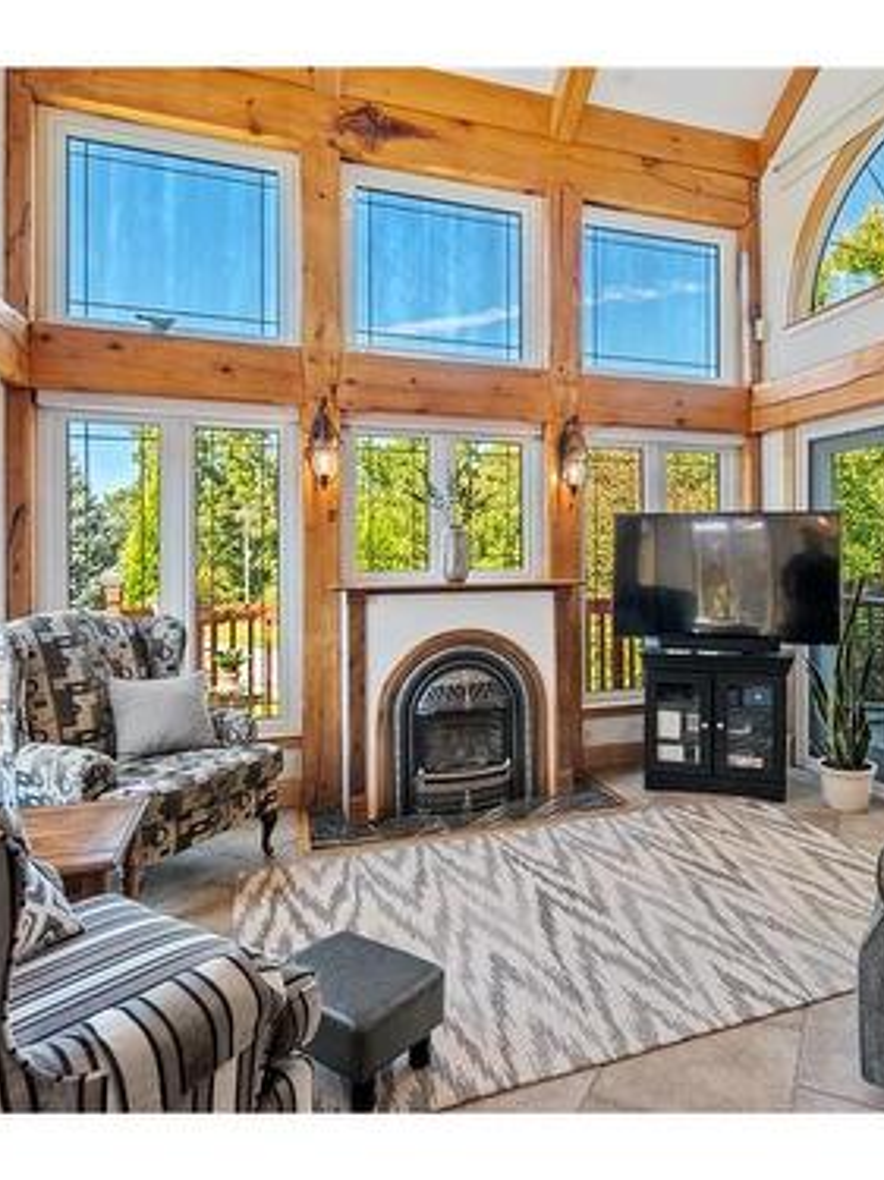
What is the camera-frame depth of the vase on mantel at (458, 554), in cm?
452.3
